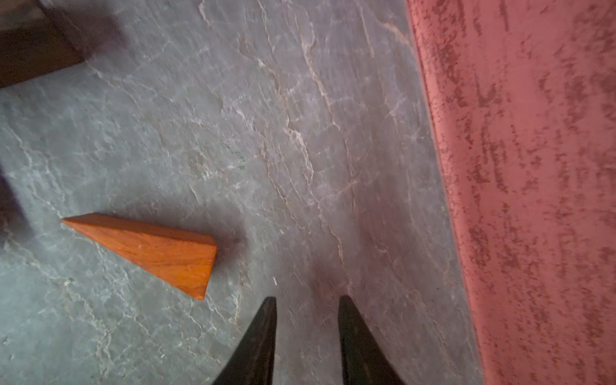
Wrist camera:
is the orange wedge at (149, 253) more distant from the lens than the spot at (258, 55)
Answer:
no
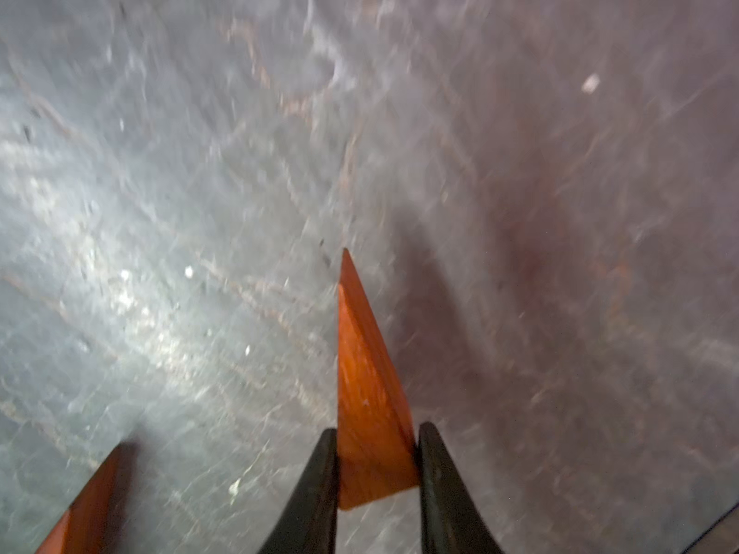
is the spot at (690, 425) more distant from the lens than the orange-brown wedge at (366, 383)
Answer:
yes
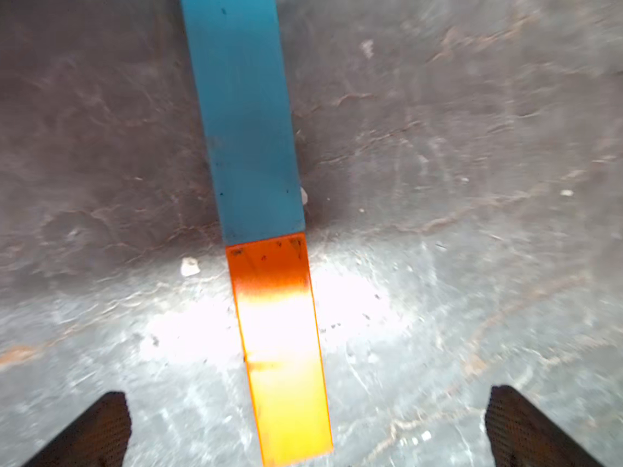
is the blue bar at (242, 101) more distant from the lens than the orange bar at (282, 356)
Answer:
no
